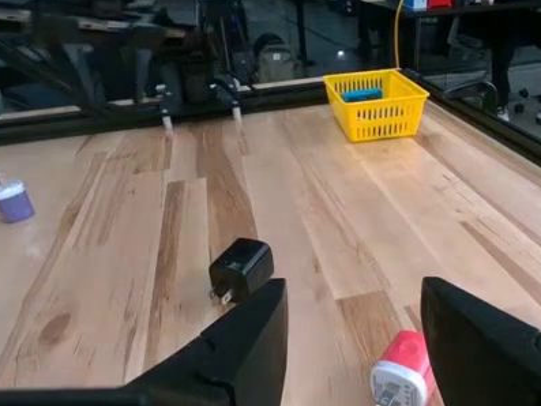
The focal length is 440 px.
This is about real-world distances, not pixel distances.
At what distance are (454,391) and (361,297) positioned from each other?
240mm

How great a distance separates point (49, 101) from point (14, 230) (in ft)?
1.951

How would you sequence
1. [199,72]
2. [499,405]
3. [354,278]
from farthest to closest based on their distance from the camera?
[199,72]
[354,278]
[499,405]

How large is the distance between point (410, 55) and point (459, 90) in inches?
105.24

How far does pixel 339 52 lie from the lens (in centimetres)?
413.5

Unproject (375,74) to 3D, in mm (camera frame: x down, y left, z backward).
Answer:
(-211, -173, -714)

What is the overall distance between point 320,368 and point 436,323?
190 mm

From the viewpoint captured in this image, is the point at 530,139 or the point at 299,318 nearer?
the point at 299,318

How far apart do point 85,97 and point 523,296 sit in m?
0.691

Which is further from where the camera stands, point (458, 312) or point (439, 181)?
point (439, 181)

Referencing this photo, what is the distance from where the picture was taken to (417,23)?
9.555 ft

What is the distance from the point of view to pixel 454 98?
2.235 feet

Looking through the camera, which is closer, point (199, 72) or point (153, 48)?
point (153, 48)

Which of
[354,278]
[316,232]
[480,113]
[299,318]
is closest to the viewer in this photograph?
[299,318]

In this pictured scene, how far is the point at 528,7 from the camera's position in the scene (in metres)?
2.837

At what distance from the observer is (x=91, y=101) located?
739 millimetres

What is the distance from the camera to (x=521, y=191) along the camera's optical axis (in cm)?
42.4

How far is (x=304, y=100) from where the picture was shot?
78.4cm

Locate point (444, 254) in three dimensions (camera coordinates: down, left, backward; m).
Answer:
(0.042, -0.144, -0.349)

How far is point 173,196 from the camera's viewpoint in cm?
51.0

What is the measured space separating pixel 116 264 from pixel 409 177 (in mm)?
313

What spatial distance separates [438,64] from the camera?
11.057 feet

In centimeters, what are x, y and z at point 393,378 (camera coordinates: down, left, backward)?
(8.8, -6.2, -21.4)
